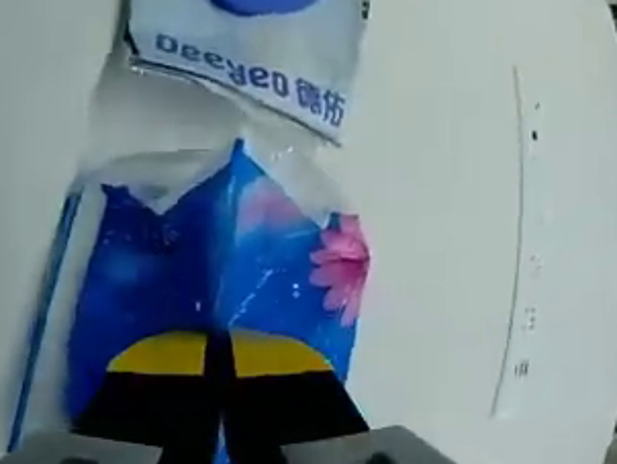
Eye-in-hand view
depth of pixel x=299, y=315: 5 in
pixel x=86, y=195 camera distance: 6 in
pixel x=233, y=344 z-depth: 4 in
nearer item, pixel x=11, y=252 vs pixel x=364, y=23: pixel x=11, y=252
